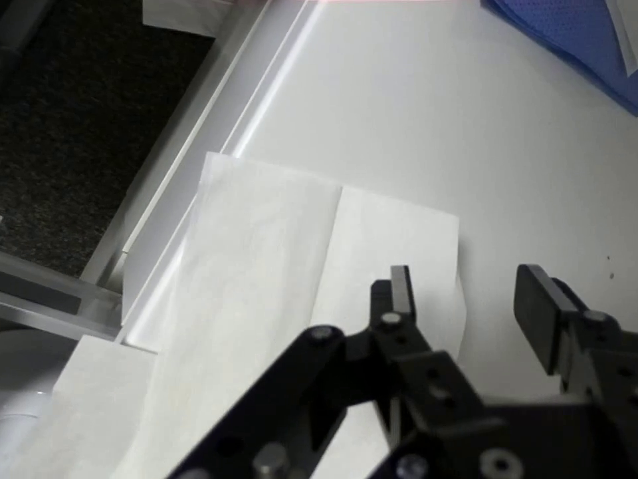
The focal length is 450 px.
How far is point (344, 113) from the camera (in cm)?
24.3
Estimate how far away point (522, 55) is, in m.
0.29
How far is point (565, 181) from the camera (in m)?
0.33
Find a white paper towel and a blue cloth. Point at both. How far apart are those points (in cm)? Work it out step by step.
White paper towel: pixel (82, 434), depth ≈ 21.2 cm
Blue cloth: pixel (566, 24), depth ≈ 29.3 cm
Difference across the image ≈ 34.6 cm
Depth difference = 29.3 − 21.2 = 8.1 cm
Straight-line distance = √(difference across the image² + depth difference²) = √(34.6² + 8.1²) = 35.5 cm
